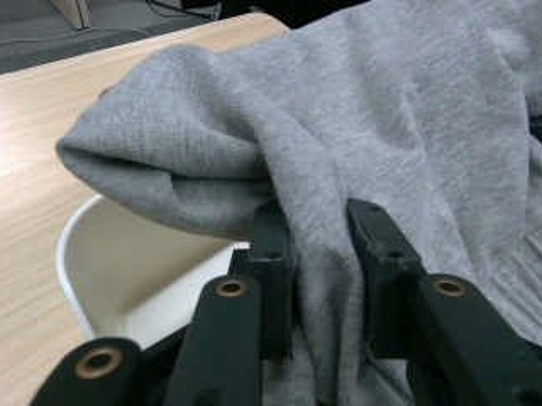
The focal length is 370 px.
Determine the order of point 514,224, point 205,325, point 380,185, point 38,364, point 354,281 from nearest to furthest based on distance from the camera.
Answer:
point 205,325 → point 354,281 → point 380,185 → point 514,224 → point 38,364

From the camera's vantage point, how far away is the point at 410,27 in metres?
0.125

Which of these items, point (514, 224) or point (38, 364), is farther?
point (38, 364)

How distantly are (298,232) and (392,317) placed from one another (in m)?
0.026

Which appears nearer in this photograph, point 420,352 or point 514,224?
point 420,352

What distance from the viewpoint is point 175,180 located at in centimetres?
9.7

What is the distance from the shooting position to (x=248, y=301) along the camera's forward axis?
2.47 inches

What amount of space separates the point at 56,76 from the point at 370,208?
0.377 meters

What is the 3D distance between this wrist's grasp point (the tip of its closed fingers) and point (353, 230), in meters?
0.026

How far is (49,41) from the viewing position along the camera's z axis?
143.8 cm

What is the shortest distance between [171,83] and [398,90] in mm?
68

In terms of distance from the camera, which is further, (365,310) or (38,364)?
(38,364)

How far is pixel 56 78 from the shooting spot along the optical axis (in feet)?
1.184

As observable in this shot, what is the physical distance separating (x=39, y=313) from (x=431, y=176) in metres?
0.237

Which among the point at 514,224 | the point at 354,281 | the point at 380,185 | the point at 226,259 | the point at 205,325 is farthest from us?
the point at 226,259

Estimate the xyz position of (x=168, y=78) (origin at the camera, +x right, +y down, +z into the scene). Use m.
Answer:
(-0.025, -0.031, 0.092)

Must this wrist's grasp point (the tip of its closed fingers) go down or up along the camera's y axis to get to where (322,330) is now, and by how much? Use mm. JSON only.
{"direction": "down", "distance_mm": 21}

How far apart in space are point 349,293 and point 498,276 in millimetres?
76

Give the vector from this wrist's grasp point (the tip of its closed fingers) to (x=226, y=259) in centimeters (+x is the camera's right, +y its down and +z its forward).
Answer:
(-4.7, 3.4, 15.8)

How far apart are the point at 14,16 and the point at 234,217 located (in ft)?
6.132

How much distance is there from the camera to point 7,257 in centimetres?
24.8

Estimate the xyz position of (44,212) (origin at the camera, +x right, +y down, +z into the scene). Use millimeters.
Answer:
(-163, 7, 272)

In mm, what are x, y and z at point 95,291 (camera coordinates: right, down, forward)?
(-88, 45, 188)

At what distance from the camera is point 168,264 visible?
249 millimetres

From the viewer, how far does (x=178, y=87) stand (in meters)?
0.091

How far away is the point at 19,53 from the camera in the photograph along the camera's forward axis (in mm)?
1363

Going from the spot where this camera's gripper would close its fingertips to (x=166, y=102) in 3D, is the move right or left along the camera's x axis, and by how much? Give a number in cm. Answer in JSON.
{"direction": "left", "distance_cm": 4.0}
